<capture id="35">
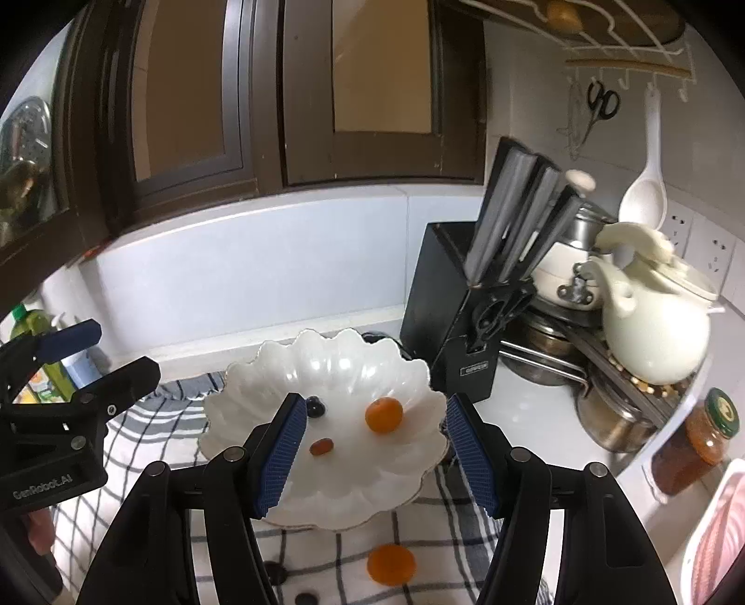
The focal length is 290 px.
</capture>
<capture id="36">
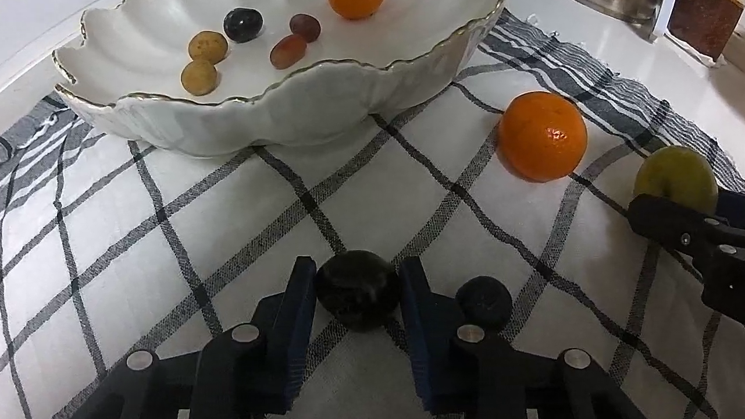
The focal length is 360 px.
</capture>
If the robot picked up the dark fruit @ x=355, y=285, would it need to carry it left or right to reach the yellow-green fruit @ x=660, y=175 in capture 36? right
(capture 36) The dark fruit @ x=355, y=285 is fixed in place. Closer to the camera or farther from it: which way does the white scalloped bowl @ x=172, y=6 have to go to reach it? closer
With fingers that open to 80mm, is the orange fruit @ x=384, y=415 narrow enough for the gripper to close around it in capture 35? yes
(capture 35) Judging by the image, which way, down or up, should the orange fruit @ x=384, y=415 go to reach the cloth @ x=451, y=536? down
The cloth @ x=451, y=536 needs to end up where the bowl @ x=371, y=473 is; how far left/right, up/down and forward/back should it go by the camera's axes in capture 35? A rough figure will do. left: 83mm / up: 52mm / forward: 62mm
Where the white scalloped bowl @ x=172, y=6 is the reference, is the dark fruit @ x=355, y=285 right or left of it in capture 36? right
